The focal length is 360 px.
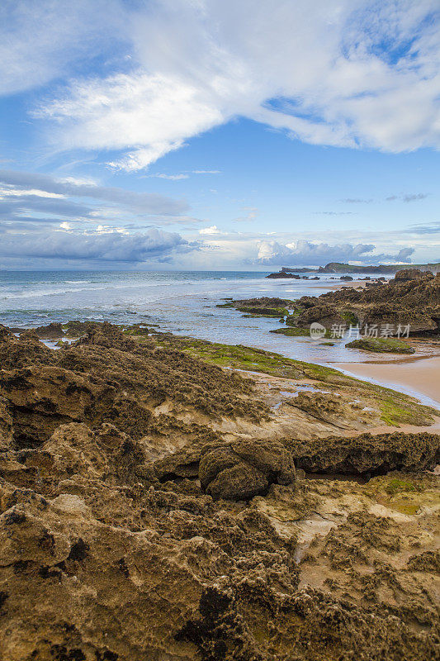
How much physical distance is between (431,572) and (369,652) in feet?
5.75

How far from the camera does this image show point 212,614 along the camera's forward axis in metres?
2.73

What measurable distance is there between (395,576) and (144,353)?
10.9 metres

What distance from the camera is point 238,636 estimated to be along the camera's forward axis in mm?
2631

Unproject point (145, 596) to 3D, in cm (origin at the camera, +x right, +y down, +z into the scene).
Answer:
(-56, 202, 273)

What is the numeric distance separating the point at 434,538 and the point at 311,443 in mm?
2696

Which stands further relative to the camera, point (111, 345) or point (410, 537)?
point (111, 345)

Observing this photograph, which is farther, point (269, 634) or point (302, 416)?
point (302, 416)

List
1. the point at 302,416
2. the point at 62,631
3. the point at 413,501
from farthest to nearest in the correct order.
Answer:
the point at 302,416 → the point at 413,501 → the point at 62,631

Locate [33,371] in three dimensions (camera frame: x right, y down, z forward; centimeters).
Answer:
(-329, 72, 636)

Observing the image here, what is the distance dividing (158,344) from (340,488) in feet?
54.4

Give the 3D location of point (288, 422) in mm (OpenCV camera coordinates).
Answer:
(1691, 2272, 8898)

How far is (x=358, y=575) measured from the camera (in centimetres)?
387

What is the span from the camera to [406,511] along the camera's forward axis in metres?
5.43

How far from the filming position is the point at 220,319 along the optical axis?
3662cm

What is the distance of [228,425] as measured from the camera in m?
7.92

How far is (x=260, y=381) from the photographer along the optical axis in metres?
13.8

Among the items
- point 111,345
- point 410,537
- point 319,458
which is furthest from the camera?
point 111,345

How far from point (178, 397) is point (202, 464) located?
2.43m

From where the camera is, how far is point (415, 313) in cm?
2802

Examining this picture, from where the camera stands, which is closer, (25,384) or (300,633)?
(300,633)

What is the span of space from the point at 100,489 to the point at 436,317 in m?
29.8

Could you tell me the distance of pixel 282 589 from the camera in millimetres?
3137
